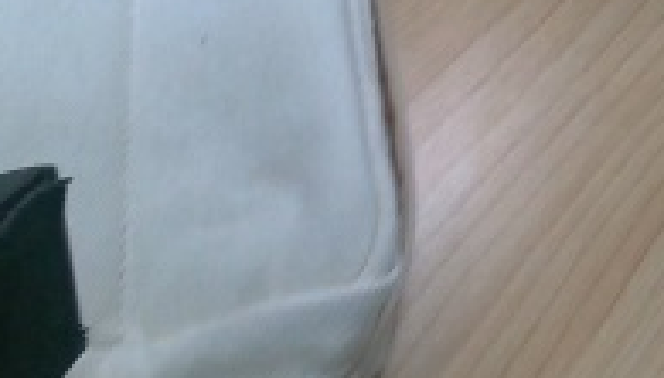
distance from camera to the pouch located at x=144, y=90 in m? Leave out the unit.

0.160

Where along the depth axis is the spot at pixel x=297, y=134, counting from the camera in m? Leave out the unit.

0.151

What's the distance from my viewpoint to the spot at pixel x=246, y=189 in m? Leave out the unit.

0.147

What's the spatial distance between the pouch located at x=144, y=90 and the spot at pixel x=638, y=131 in m? Leave out the unit.

0.136

Is the spot at pixel x=199, y=206 out past 0.3 m from the camera? Reply YES or NO.

NO.

